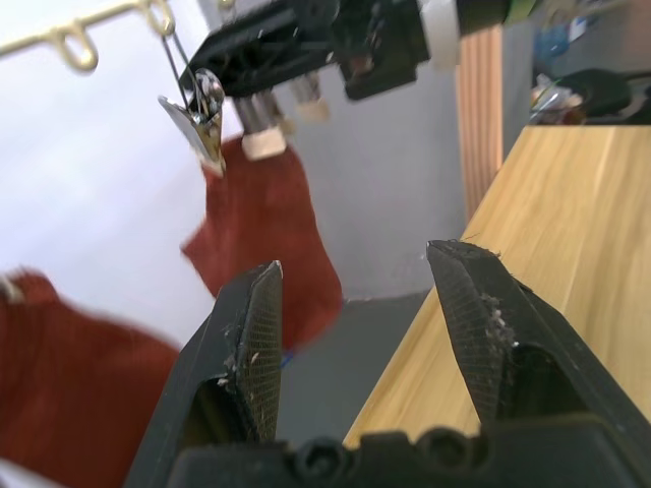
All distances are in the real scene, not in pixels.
How far do you reckon the spot at (405, 346) is from the spot at (519, 425)?

26.1 cm.

Would you say the spot at (578, 392) is behind the spot at (405, 346), depth-wise, from the camera's view? Reply YES or NO.

NO.

Tell me the distance from the viewpoint to the spot at (208, 450).

5.6 cm.

closer to camera: the spot at (584, 321) or the spot at (527, 231)?

The spot at (584, 321).

Please tell me the depth of the spot at (525, 141) as seen from the camera.

49.9 cm.

Checking: how far is the spot at (519, 425) from my camera right now?

5.5 cm.

